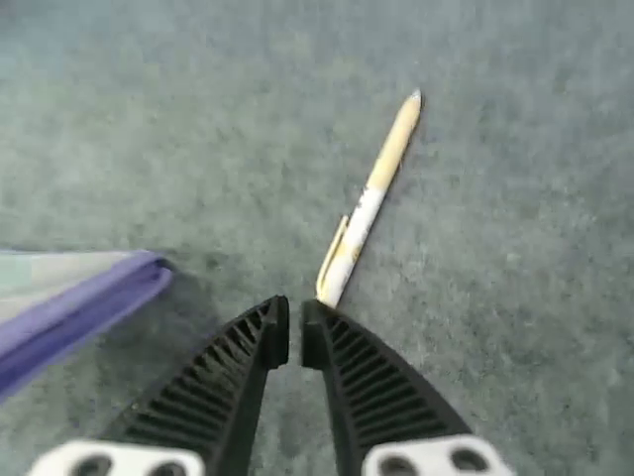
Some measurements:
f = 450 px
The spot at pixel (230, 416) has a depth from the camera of 86 millimeters.
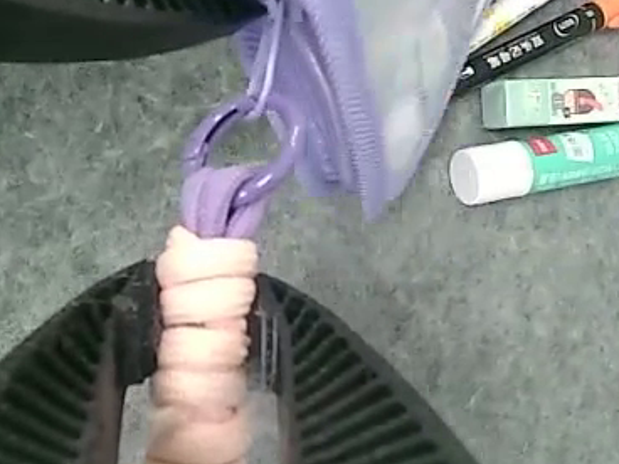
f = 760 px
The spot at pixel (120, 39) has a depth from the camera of 123 millimeters.
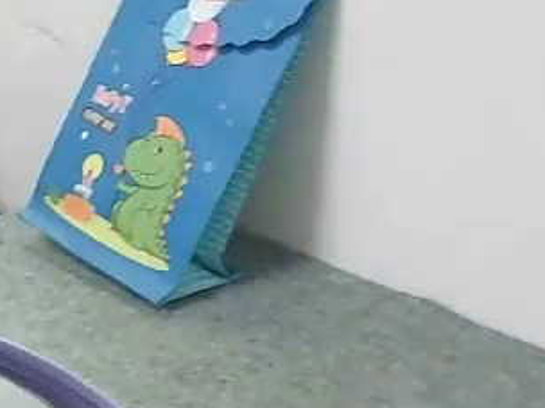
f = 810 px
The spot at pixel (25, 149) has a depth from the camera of 925 millimeters.
